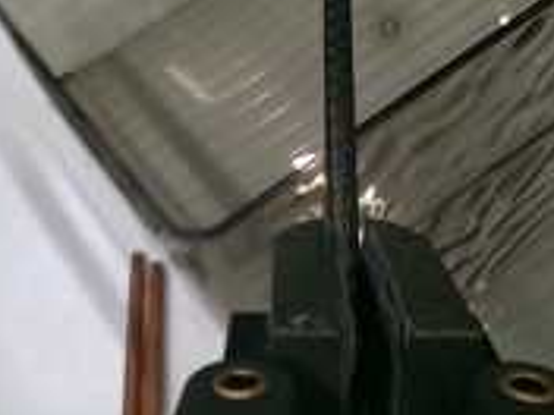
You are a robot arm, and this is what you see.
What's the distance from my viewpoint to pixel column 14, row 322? roughly 24.1 cm
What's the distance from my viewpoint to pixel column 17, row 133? roughly 28.4 cm
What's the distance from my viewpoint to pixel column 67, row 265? roughly 25.0 cm
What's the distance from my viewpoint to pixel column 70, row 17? roughly 27.8 cm
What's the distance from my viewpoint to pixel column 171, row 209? roughly 25.5 cm
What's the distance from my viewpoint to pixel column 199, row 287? roughly 21.4 cm
